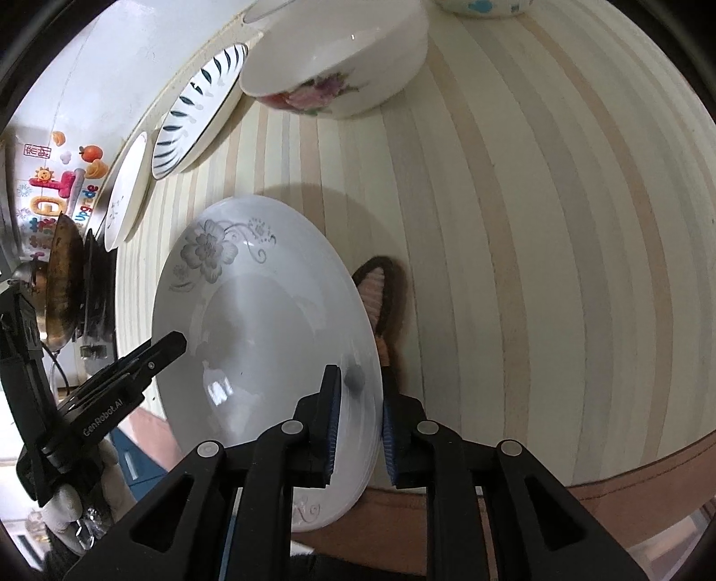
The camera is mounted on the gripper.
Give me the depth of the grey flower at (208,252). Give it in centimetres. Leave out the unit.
16.2
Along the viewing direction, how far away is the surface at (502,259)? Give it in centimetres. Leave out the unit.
10.9
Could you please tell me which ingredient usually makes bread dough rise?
Yeast
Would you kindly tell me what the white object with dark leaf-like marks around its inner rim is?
A dish or shallow bowl
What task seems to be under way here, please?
Tableware is being picked up or moved on a table.
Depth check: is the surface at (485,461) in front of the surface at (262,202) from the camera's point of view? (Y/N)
Y
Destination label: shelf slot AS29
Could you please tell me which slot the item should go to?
Slot AS29
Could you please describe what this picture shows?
A black gripper is at the edge of a white dish on a striped tablecloth, with other bowls and dishes nearby and a second gripper at the left.
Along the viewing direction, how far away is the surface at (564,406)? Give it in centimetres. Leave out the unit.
9.3
